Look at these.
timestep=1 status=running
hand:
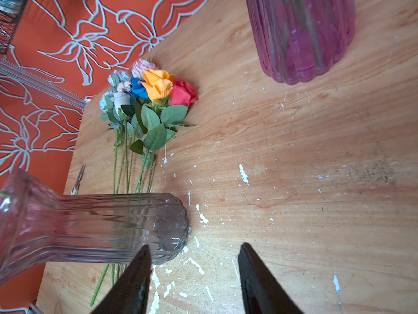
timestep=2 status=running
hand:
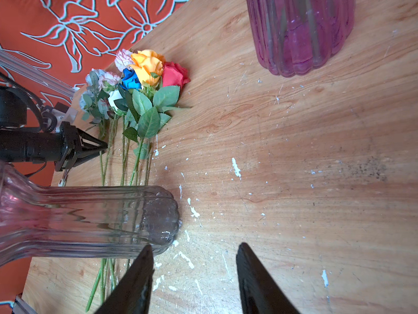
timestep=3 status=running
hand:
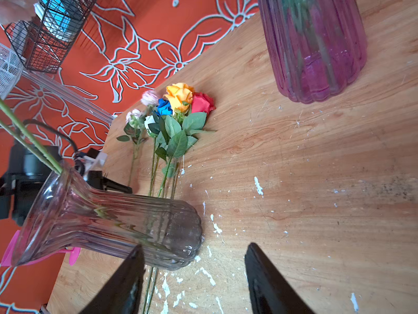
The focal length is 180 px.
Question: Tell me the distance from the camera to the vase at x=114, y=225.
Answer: 7.8 in, roughly.

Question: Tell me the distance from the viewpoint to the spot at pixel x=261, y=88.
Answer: Maybe 13.2 in.

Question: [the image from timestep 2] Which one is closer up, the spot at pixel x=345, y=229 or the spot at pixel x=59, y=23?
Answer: The spot at pixel x=345, y=229 is nearer.

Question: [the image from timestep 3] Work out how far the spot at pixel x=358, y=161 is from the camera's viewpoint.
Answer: Close to 8.3 in.

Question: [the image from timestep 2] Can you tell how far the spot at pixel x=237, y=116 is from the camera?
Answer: I'd say 10.7 in.

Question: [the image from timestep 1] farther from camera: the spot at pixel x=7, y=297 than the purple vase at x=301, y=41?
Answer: yes

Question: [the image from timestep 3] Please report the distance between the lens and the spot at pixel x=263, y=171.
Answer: It's 10.8 in away.

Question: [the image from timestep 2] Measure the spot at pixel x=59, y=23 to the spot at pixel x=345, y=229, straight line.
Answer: ~31.2 in

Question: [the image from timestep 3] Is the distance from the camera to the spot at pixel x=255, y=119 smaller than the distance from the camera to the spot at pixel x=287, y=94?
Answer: no

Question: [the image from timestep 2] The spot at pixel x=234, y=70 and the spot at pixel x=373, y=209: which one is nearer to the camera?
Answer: The nearer one is the spot at pixel x=373, y=209.

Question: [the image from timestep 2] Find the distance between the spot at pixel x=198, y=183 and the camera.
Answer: Its depth is about 11.0 in.

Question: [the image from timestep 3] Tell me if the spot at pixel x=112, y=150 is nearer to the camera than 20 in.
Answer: no

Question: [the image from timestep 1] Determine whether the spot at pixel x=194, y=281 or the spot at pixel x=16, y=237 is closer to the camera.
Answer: The spot at pixel x=16, y=237, it seems.

